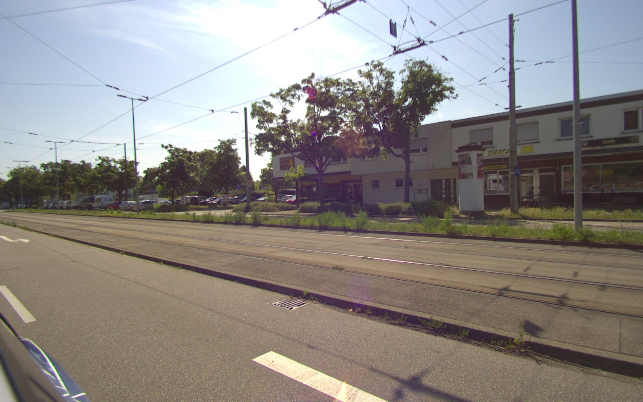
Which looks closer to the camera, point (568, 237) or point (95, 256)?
point (568, 237)

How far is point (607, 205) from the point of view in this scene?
1887cm

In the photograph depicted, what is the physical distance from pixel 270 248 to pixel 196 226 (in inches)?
397

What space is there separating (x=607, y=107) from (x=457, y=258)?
21.6 meters

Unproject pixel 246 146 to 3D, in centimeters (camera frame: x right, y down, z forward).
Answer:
(-721, -538, 3445)

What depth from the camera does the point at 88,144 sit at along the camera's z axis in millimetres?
23273

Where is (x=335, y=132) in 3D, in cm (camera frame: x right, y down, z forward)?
(164, -568, 2919)

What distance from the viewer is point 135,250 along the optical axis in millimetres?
10235

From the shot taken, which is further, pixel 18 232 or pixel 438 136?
pixel 438 136

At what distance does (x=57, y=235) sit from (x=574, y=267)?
20.1 metres

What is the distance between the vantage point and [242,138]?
34.5m

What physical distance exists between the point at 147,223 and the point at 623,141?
31.1 metres

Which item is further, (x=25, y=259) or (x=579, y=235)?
(x=25, y=259)

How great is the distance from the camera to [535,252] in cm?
778

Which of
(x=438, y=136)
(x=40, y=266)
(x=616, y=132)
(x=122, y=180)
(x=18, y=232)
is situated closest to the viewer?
(x=40, y=266)

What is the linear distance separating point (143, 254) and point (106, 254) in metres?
1.86

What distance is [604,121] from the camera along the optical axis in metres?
21.1

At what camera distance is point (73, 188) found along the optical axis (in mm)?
71815

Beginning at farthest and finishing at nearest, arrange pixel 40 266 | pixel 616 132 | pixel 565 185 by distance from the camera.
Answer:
pixel 565 185
pixel 616 132
pixel 40 266

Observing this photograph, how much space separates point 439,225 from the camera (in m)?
11.8

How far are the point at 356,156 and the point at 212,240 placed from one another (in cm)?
2031

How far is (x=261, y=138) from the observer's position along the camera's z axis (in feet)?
85.8

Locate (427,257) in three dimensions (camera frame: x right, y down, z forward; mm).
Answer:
(2498, 1259, 7541)
